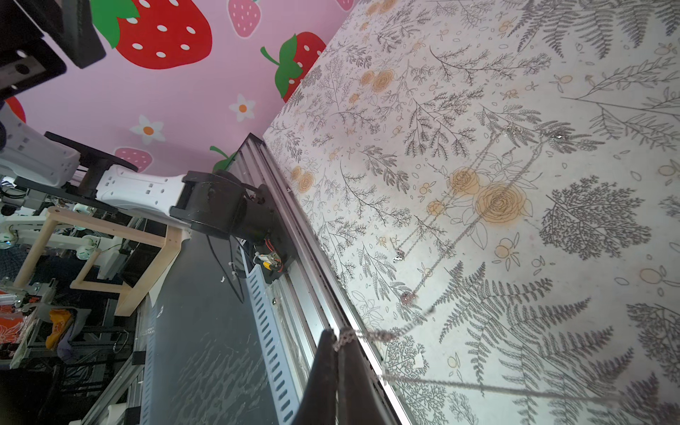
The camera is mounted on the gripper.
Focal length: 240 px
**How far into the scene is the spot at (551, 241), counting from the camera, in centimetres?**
19.2

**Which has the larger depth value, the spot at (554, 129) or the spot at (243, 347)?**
spot at (243, 347)

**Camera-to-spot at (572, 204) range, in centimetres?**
19.2

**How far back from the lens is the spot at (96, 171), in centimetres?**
35.5

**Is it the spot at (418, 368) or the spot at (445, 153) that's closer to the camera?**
spot at (418, 368)

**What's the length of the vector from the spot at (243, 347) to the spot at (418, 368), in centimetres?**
27.0

